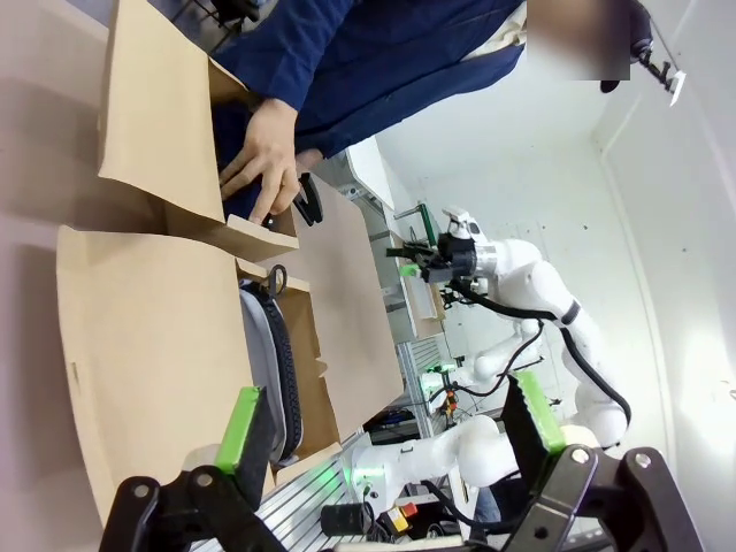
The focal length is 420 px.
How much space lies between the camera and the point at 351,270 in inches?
41.18

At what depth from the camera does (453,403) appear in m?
2.413

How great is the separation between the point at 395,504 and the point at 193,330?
97.1 cm

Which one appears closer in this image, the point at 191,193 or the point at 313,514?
the point at 191,193

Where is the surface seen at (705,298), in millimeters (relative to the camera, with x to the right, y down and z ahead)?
(2466, 119, 2336)

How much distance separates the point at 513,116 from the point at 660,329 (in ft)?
7.340

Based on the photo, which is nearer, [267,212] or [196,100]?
[196,100]

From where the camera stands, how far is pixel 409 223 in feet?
8.149

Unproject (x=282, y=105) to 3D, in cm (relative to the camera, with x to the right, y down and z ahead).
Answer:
(-10.8, -22.3, 48.8)

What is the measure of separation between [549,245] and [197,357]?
11.961 feet

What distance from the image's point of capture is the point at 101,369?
0.249 m

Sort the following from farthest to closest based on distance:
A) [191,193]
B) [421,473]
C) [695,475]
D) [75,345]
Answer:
[695,475] > [421,473] > [191,193] > [75,345]

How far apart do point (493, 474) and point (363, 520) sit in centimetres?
31.5

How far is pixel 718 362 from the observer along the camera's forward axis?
7.308 ft

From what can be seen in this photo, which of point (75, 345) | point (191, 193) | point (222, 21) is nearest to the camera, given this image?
point (75, 345)

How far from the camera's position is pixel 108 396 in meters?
0.246

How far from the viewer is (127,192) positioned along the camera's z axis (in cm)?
40.0

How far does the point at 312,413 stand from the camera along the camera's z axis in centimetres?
56.8

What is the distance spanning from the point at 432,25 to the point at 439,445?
942 millimetres

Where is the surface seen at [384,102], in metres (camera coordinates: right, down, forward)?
(0.031, -0.330, 0.720)

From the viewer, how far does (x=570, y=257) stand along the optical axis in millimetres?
3419

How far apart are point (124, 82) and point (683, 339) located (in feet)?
12.144
